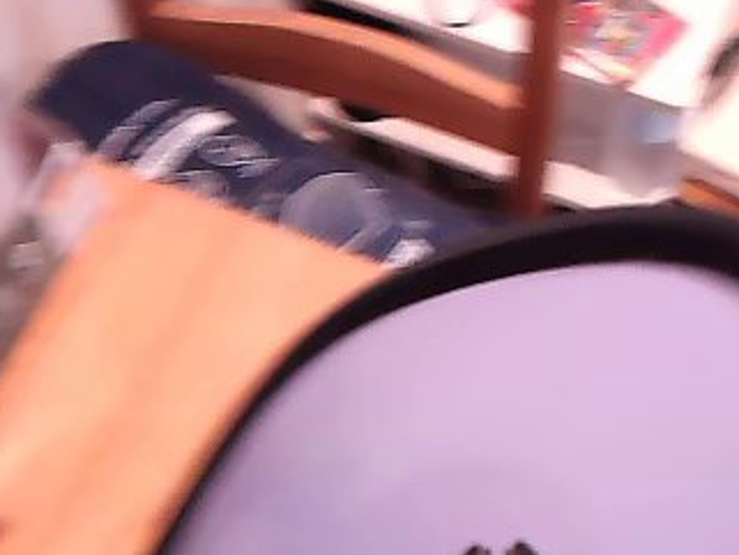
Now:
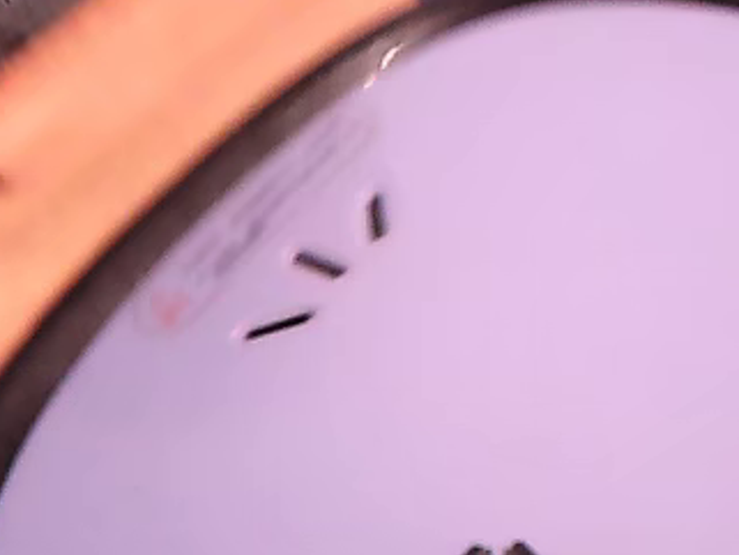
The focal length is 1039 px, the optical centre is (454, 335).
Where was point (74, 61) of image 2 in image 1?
[28, 394]
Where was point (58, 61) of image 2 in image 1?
[14, 399]
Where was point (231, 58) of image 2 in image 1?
[161, 347]
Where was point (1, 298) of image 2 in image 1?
out of view
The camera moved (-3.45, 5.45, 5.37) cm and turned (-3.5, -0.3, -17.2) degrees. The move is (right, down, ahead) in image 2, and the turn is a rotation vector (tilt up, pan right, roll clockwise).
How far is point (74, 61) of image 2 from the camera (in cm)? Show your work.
Same point in image 1: (28, 394)
Lens distortion: small
With the camera's turn undone = (28, 394) rotated by (3.5, 0.3, 17.2) degrees = (44, 204)
Disparity in y = 204 - 61 = 143 px
Pixels from centre = 204 - 335 = -131 px
Depth = (focal length · move down - pixels from centre · move ahead) / disparity = (1039 · 5.45 - (-131) · 5.37) / 143 = (5662.55 - (-703.47)) / 143 = 6366.02 / 143 = 44.5 cm
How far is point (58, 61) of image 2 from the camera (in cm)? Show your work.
Same point in image 1: (14, 399)
Lens distortion: small
With the camera's turn undone = (14, 399) rotated by (3.5, 0.3, 17.2) degrees = (30, 204)
Disparity in y = 204 - 61 = 143 px
Pixels from centre = 204 - 335 = -131 px
Depth = (focal length · move down - pixels from centre · move ahead) / disparity = (1039 · 5.45 - (-131) · 5.37) / 143 = (5662.55 - (-703.47)) / 143 = 6366.02 / 143 = 44.5 cm
